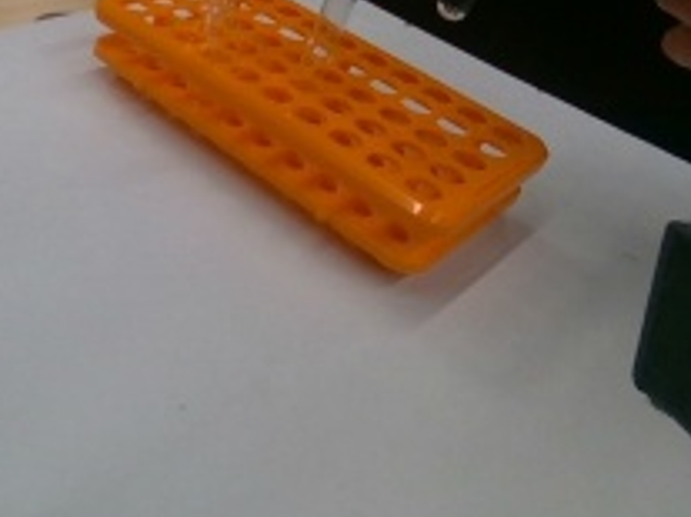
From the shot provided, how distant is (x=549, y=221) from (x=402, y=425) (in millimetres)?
198

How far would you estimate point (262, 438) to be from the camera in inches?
10.48

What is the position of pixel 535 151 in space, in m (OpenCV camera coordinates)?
(0.096, -0.056, 0.399)

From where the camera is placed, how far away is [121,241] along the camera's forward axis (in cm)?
31.8

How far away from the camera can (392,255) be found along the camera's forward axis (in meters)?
0.344

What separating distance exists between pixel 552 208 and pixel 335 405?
0.228 metres

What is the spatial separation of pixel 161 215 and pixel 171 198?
0.57 inches

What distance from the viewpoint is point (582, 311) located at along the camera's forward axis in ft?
1.274

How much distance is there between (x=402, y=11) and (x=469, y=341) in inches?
40.52

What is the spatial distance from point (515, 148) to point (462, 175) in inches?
2.01

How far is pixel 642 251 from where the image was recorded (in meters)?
0.449

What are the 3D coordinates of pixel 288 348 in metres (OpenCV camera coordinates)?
(-0.024, 0.037, 0.304)

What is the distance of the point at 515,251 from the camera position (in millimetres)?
411

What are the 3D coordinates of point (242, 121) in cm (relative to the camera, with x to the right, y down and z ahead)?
(-5.6, -7.4, 38.4)

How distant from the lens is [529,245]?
420 mm

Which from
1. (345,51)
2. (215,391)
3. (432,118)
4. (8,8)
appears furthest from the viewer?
(8,8)

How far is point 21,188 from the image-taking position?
32.2 centimetres

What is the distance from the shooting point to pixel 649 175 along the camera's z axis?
1.750 feet

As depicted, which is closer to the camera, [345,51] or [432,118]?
[432,118]

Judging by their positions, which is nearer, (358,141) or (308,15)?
(358,141)

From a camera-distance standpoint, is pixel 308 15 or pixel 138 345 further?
pixel 308 15

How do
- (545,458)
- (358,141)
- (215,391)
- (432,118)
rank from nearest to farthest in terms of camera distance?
(215,391) < (545,458) < (358,141) < (432,118)

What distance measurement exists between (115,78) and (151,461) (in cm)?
26.6
